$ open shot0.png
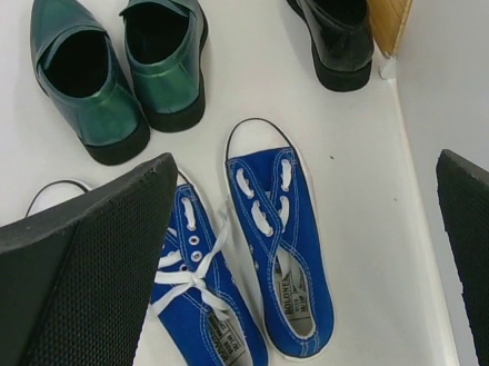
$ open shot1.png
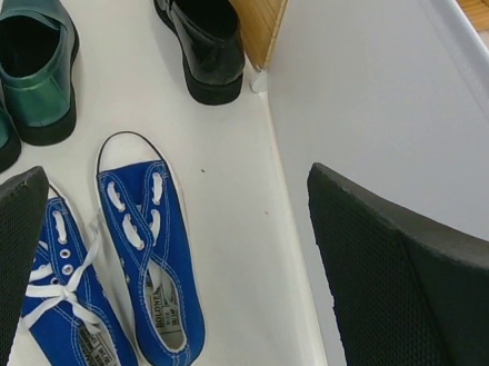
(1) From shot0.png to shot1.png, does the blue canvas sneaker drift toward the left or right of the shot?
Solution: Left
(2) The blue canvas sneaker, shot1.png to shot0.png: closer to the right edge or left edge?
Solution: Right edge
